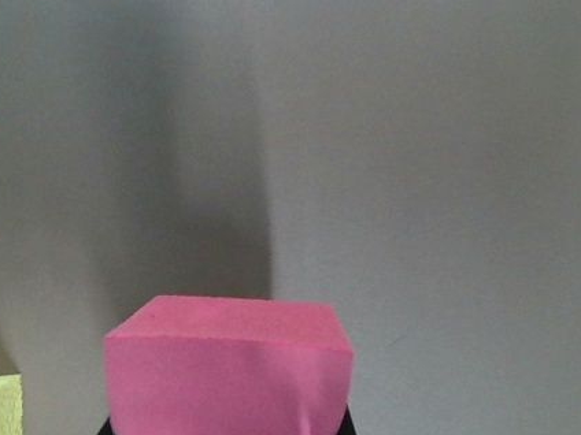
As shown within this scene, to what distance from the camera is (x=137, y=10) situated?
0.238 m

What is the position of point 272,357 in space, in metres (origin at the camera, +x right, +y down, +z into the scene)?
(-0.004, 0.033, 0.124)

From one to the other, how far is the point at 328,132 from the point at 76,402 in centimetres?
16.4

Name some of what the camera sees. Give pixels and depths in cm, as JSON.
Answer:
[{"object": "red block", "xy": [226, 417], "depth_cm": 12.7}]

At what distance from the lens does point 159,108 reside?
23.7 cm

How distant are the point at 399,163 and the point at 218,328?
150 mm

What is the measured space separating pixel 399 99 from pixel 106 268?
157mm

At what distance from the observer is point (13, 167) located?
224mm

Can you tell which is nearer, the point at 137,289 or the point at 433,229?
the point at 137,289

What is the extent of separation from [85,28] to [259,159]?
9.8 centimetres

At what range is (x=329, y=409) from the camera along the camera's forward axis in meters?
0.127

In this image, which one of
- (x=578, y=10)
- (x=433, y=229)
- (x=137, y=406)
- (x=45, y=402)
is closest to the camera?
(x=137, y=406)

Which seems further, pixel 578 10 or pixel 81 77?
pixel 578 10

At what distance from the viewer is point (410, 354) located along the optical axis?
0.816 feet

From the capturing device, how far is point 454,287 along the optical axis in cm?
25.5

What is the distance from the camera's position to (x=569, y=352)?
0.862 feet

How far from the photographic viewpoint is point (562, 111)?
0.270m

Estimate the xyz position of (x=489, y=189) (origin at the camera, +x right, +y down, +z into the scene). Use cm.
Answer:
(9.6, -1.4, 26.1)
